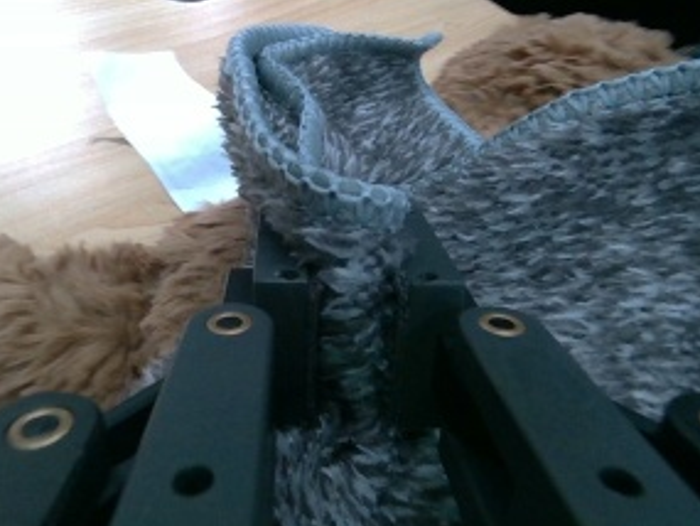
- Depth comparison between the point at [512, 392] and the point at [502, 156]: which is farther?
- the point at [502, 156]
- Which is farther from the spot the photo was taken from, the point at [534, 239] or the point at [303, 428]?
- the point at [534, 239]
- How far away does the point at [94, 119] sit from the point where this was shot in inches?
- 10.8 inches
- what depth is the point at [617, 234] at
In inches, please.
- 6.1 inches
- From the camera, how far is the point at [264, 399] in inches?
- 2.4 inches
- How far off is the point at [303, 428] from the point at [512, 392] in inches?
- 1.7 inches
